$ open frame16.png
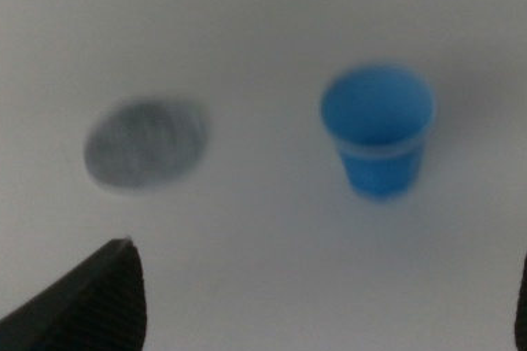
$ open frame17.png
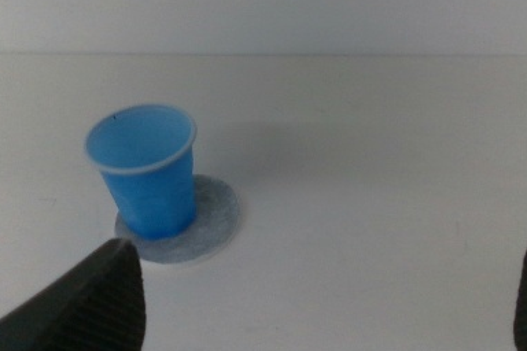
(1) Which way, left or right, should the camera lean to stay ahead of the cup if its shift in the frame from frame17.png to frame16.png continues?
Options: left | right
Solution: right
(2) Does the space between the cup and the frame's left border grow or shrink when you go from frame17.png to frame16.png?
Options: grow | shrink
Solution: grow
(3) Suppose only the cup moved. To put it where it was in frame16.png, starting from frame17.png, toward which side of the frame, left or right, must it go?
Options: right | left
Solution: right
